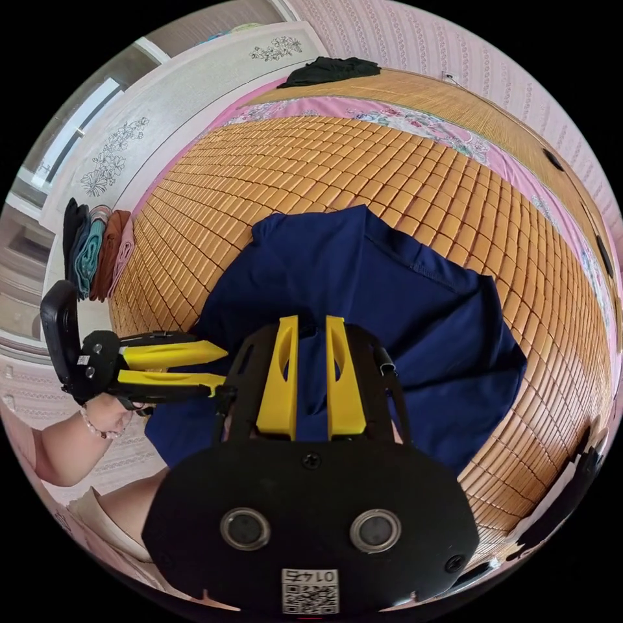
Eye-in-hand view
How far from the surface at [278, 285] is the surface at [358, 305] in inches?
4.3 inches

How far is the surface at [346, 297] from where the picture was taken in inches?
8.6 inches

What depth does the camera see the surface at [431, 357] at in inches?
7.1 inches

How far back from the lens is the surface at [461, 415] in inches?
6.1 inches

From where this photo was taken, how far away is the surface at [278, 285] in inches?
9.5 inches

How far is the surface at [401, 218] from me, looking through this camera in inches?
8.7 inches

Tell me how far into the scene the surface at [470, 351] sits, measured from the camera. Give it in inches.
6.5 inches

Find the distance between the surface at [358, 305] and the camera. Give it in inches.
8.4 inches

